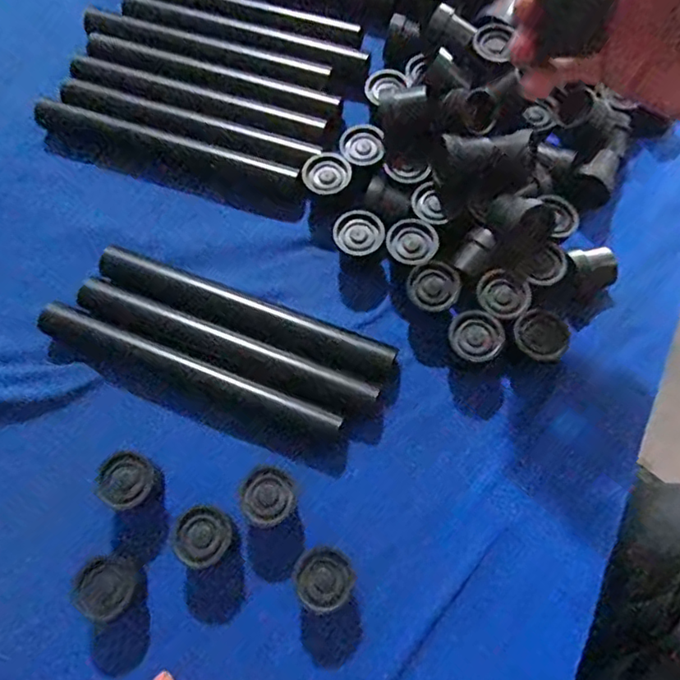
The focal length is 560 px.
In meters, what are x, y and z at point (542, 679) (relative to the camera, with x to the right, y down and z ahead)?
(0.121, 0.203, 0.334)

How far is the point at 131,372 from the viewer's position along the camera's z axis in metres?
0.387

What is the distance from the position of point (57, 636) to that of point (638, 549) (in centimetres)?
41.4

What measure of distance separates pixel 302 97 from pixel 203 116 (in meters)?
0.080

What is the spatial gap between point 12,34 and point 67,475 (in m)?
0.401

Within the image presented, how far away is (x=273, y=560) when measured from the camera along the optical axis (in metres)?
0.348

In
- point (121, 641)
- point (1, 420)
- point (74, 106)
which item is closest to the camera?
point (121, 641)

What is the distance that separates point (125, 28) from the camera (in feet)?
1.545

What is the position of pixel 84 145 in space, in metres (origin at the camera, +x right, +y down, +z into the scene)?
(-0.204, -0.155, 0.445)

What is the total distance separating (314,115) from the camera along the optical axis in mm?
441

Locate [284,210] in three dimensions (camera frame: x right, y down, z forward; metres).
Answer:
(-0.043, -0.101, 0.436)

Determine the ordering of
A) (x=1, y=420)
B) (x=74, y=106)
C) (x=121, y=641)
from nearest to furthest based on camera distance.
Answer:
(x=121, y=641), (x=1, y=420), (x=74, y=106)

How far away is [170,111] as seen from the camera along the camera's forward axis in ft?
1.448

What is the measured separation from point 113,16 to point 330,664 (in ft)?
1.713

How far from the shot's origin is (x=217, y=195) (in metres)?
0.442

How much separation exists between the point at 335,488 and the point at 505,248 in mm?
199

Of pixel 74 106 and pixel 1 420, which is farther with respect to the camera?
pixel 74 106

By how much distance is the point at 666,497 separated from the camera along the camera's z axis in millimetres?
474

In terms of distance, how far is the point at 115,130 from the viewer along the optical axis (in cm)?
43.8

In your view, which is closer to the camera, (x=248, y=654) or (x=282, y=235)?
(x=248, y=654)

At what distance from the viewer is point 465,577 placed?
0.358 meters

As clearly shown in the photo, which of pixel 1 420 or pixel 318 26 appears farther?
pixel 318 26

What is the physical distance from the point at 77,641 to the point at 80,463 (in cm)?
10.8
